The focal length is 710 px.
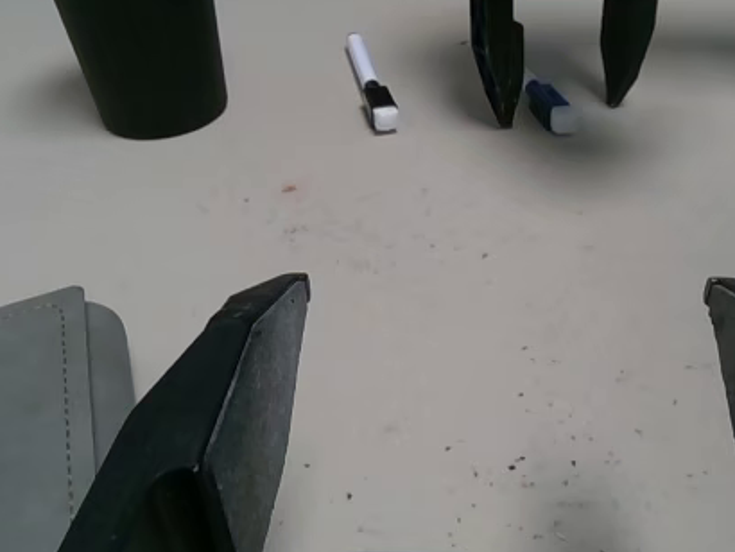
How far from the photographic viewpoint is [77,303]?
0.202m

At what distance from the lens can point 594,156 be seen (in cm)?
29.4

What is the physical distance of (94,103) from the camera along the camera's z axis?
0.368 metres

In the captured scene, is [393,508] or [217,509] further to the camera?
[393,508]

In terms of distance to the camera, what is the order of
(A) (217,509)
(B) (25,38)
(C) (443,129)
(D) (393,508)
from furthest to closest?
(B) (25,38) → (C) (443,129) → (D) (393,508) → (A) (217,509)

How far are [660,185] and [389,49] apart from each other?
0.628 feet

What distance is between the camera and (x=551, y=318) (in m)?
0.222

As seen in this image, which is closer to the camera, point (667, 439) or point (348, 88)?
point (667, 439)

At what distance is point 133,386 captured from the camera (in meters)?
0.216

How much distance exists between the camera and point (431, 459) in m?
0.187

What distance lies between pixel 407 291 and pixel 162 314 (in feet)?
0.265

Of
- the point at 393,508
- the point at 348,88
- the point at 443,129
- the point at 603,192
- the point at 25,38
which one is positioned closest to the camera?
the point at 393,508

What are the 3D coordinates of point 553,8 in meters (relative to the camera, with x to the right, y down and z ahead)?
(0.121, -0.175, 0.439)

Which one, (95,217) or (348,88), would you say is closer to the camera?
(95,217)

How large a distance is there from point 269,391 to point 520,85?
0.246 m

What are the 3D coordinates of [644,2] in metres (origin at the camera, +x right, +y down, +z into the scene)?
(0.120, -0.119, 0.289)

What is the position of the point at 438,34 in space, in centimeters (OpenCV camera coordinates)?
(4.3, -14.6, 41.5)

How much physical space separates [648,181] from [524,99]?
0.088 metres

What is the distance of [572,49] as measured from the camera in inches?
15.18

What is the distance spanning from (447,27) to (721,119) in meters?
0.180

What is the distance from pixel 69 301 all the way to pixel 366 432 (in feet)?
0.291

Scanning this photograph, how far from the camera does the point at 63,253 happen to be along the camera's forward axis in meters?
0.270

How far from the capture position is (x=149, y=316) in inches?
9.44
